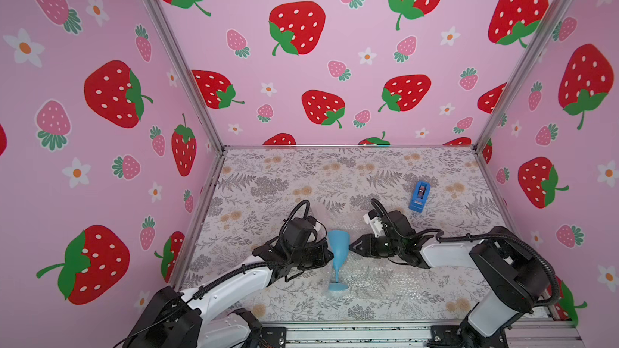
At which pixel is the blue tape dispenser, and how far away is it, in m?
(420, 193), 1.026 m
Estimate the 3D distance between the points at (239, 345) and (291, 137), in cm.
82.9
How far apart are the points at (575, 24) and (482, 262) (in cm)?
77.9
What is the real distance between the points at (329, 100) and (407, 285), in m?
0.734
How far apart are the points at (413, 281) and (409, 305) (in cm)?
7.2
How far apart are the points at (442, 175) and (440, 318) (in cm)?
55.4
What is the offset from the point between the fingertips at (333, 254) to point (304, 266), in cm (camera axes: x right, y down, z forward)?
-7.6, -0.1, -10.8
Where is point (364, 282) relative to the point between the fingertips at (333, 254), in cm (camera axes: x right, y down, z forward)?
9.6, 9.3, 1.8
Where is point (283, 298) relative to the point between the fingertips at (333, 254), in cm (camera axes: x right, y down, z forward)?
-15.2, 13.1, -0.6
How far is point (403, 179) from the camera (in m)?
1.134
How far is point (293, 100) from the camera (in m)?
1.097
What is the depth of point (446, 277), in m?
0.873
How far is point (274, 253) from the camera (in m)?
0.641
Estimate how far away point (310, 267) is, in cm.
76.3
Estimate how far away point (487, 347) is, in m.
0.691
